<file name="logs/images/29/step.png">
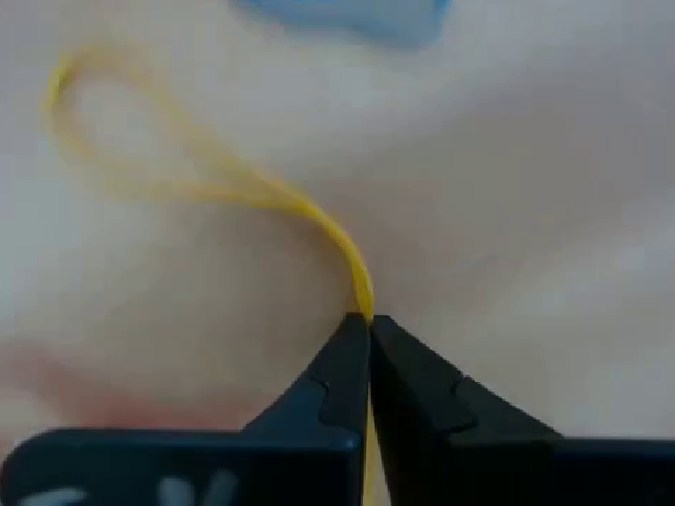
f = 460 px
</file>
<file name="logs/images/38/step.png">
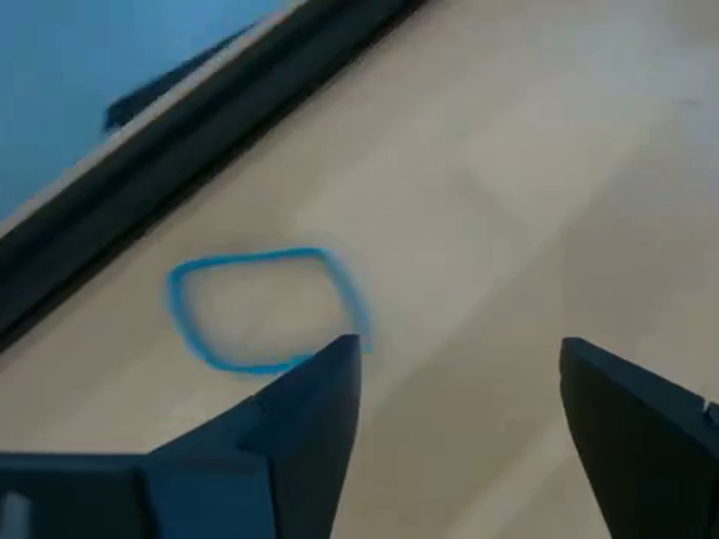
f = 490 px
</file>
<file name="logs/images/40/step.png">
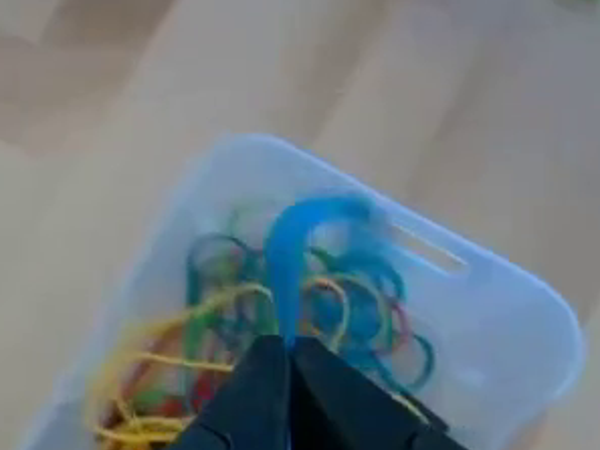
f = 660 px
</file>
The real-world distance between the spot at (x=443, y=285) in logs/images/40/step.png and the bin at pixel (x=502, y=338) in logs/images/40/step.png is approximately 33 millimetres.
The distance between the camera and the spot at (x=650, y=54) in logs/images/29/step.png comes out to 109 millimetres.
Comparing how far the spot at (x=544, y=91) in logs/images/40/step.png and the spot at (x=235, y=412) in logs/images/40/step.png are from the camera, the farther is the spot at (x=544, y=91) in logs/images/40/step.png.
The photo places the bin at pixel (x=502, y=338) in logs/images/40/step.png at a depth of 292 millimetres.
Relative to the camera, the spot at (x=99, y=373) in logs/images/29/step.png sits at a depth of 98 millimetres.
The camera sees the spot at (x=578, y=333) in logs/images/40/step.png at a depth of 296 millimetres.
